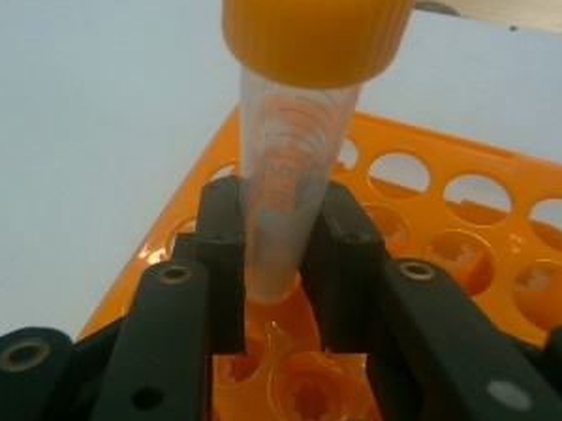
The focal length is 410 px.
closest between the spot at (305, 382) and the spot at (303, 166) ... The spot at (303, 166)
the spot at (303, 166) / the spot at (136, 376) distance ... 4 centimeters
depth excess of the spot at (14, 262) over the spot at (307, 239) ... 9 centimeters
